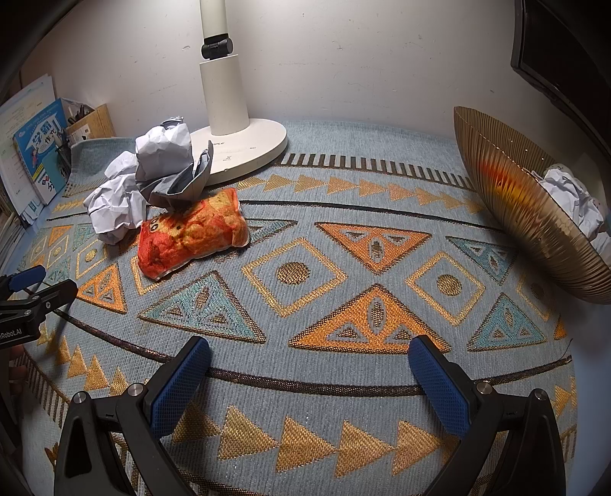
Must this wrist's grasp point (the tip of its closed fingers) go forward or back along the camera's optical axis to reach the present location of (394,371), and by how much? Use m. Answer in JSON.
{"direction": "back", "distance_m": 0.030}

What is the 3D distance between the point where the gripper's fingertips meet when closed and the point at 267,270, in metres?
0.044

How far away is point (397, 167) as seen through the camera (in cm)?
20.7

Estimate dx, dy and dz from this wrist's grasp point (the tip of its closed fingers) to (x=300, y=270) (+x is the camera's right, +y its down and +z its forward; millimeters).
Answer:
(-5, -35, 7)

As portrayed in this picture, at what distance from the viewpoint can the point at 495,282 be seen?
0.125 metres

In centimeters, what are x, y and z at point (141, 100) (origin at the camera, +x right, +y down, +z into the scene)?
(-28.0, -28.3, 24.1)

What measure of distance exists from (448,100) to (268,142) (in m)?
0.262

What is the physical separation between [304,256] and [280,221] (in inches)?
1.44

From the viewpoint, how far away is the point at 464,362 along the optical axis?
98mm

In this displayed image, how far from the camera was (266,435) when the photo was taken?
3.28 inches

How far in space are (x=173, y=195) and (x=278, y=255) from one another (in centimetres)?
8.3

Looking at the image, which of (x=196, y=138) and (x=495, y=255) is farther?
(x=196, y=138)

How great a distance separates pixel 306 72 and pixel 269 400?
0.339 metres

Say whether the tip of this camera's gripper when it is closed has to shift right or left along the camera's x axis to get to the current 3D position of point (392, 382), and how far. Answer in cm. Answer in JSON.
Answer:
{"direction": "right", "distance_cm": 3.9}

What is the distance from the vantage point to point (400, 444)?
7.7 cm

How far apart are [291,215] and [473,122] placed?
0.235 metres

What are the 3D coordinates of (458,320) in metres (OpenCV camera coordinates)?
(0.086, 0.030, 0.112)

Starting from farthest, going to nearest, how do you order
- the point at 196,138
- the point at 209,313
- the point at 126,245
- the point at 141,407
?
the point at 196,138 > the point at 126,245 > the point at 209,313 > the point at 141,407

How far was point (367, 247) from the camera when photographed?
0.145 meters

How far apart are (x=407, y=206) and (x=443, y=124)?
0.223 meters

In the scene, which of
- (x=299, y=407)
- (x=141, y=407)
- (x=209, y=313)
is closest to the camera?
(x=141, y=407)

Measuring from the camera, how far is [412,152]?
233 millimetres

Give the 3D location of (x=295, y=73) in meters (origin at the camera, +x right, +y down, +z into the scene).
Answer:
(-0.016, -0.252, 0.227)

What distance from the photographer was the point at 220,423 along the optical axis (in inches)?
3.38

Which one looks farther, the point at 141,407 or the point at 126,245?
the point at 126,245

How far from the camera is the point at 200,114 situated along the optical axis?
0.283 metres

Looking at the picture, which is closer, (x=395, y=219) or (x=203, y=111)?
(x=395, y=219)
